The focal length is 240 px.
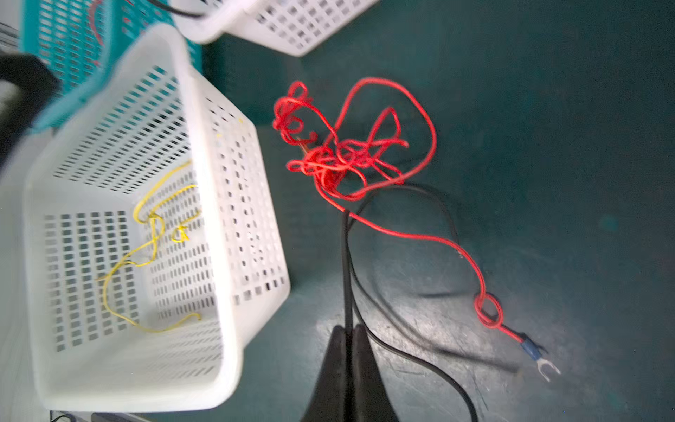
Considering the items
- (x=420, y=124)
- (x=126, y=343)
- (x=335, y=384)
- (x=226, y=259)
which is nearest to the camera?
(x=335, y=384)

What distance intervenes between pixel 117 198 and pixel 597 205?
1.817 ft

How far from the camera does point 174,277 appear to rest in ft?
1.083

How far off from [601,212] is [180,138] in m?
0.394

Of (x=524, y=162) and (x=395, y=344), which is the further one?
(x=395, y=344)

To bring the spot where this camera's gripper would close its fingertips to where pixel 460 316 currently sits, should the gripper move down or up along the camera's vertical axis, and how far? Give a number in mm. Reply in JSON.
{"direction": "down", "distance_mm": 31}

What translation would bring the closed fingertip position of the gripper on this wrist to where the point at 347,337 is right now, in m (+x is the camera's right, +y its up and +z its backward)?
(0.000, 0.005, 0.009)

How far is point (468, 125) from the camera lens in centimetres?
18.2

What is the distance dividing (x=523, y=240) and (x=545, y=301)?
4.0 cm

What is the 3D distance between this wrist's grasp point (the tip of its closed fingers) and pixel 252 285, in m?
0.114

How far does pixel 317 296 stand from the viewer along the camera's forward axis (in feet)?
0.777

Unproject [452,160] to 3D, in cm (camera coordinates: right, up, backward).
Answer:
(8.1, 3.2, -18.7)

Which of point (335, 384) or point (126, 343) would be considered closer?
point (335, 384)

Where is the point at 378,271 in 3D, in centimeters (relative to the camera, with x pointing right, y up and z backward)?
(2.6, -5.7, -21.1)

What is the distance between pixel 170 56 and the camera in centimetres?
19.4

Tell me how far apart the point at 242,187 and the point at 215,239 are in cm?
6.9

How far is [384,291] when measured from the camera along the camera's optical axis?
0.208m

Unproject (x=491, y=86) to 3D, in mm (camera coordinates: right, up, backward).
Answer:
(106, 82, -176)

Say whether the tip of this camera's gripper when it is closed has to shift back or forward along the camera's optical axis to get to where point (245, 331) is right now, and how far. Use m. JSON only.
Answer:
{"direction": "forward", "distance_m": 0.072}

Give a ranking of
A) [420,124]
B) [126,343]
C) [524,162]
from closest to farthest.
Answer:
[524,162], [420,124], [126,343]

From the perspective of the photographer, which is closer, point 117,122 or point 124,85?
point 124,85

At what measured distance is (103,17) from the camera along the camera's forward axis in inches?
7.97

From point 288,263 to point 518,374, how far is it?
0.686 feet

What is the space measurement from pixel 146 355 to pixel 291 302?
17.0 cm

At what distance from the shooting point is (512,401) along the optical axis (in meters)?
0.166

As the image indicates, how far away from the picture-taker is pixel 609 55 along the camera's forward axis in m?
0.148

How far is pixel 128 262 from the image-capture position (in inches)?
13.65
